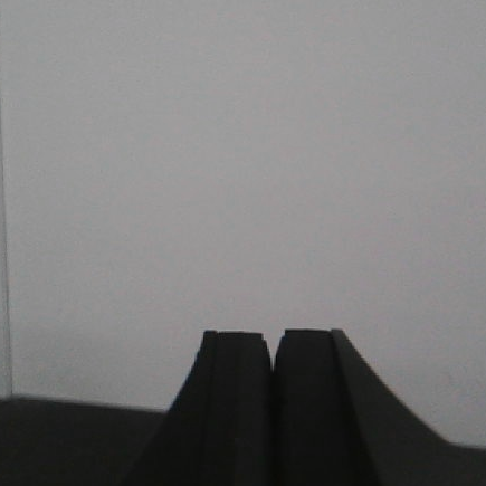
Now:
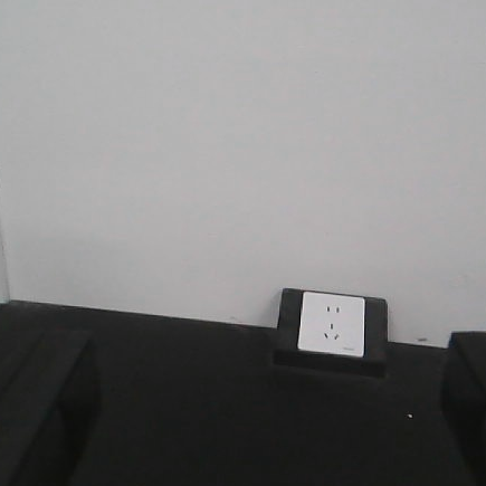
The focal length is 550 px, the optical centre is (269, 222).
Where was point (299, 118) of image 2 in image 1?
[289, 224]
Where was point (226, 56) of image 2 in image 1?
[223, 171]
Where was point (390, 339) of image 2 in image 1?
hidden
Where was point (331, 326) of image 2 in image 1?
hidden
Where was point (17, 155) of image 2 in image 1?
[30, 258]
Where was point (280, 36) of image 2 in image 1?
[271, 154]
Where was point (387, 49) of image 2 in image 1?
[364, 166]
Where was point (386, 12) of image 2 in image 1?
[361, 136]
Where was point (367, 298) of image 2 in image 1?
hidden
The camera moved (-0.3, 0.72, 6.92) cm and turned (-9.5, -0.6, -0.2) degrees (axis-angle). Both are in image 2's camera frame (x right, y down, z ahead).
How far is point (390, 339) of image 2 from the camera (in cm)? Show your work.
In image 1: hidden, so can't triangulate
Estimated depth ~ 80.2 cm
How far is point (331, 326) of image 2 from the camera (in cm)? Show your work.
In image 1: hidden, so can't triangulate
Estimated depth ~ 73.5 cm
